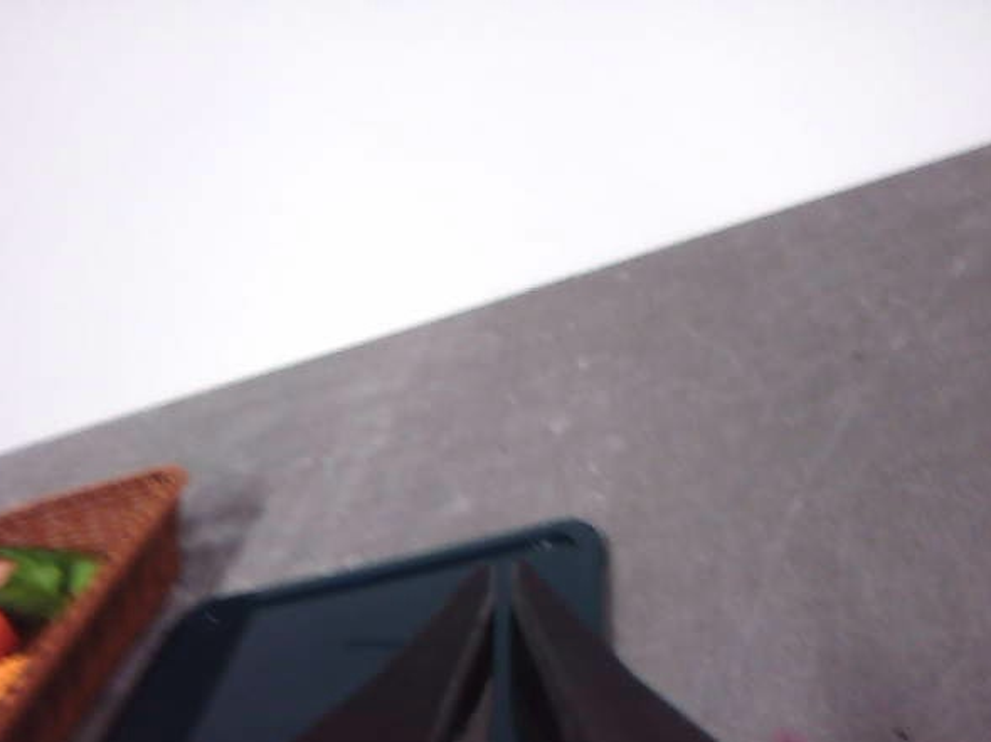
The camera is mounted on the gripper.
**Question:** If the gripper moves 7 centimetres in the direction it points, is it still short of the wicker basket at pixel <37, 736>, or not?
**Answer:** yep

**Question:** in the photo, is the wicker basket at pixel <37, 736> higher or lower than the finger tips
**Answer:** lower

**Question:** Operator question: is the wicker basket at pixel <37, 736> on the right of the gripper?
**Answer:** nope

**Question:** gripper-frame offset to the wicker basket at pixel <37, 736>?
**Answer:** left 22.7 centimetres; down 21.7 centimetres; forward 18.5 centimetres

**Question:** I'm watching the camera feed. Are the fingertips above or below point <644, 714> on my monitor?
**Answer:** above

